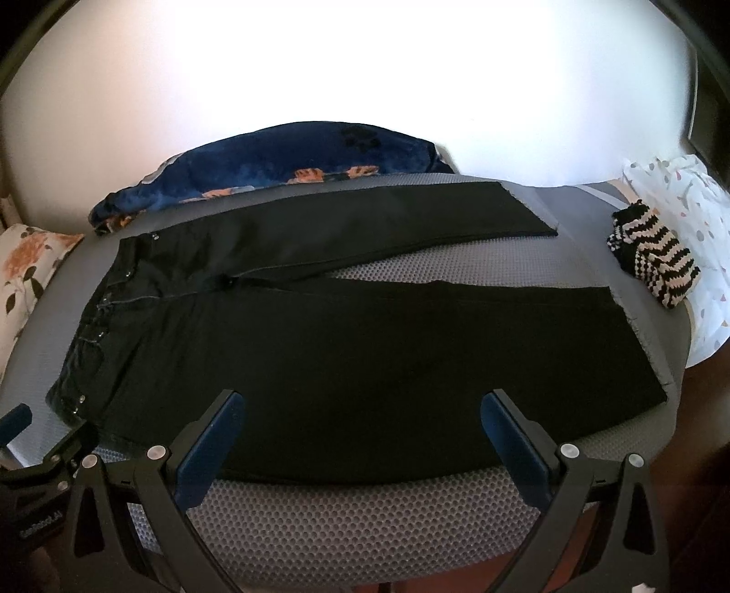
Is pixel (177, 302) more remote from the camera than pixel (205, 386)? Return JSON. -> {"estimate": true}
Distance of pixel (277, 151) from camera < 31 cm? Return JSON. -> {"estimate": false}
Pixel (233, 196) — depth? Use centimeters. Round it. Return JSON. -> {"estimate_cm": 48}
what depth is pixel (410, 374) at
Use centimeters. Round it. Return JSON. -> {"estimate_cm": 23}
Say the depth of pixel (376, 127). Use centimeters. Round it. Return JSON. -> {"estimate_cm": 47}
